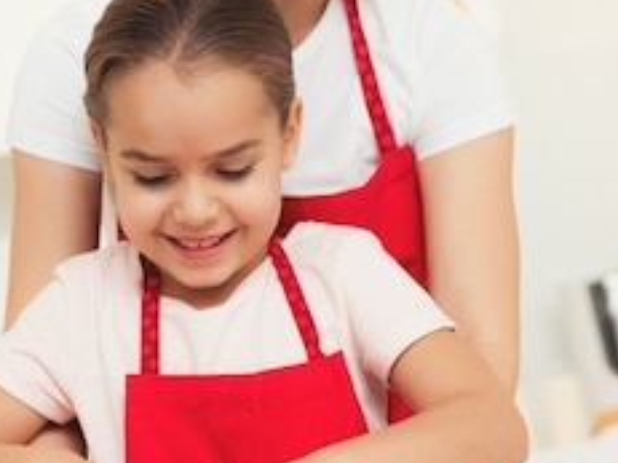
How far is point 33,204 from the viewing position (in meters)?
1.43

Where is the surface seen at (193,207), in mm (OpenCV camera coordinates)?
(-72, -15, 1198)

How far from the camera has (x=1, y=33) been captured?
8.19 feet

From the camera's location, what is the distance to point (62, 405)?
4.22 feet

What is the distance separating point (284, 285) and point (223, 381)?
11cm

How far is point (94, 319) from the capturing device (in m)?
1.30

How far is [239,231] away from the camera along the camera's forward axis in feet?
4.06

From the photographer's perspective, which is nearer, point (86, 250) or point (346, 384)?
point (346, 384)

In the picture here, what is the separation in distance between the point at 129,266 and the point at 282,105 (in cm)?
16

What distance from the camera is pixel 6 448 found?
3.80ft

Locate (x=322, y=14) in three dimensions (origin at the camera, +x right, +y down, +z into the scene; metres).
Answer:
(0.01, -0.16, 1.45)

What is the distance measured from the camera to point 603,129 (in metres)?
2.87

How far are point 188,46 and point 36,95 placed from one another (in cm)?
25

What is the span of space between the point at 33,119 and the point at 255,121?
27cm

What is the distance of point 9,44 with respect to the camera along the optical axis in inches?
98.3

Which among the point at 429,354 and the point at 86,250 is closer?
the point at 429,354

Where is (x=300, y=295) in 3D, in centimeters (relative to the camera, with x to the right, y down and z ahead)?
(-1, 4, 127)

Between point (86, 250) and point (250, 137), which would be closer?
point (250, 137)

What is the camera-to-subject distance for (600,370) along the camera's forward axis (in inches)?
103

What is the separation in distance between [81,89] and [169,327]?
226mm

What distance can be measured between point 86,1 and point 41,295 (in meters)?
0.24
